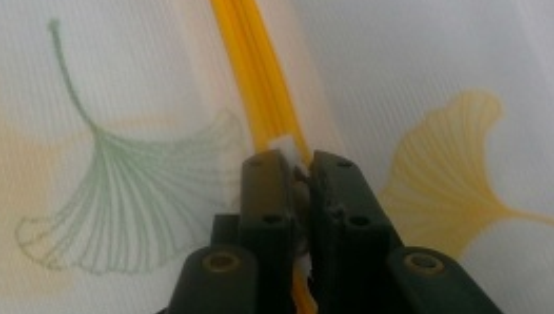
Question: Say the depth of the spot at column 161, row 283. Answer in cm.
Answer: I'd estimate 11.0 centimeters.

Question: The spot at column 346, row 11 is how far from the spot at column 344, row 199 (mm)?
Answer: 66 millimeters

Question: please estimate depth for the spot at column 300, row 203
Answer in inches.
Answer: That's 3.8 inches.

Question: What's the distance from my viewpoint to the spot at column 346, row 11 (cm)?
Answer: It's about 12.7 centimeters away.

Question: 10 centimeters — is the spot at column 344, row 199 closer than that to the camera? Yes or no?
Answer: Yes.

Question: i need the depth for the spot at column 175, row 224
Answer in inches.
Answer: Roughly 4.4 inches.

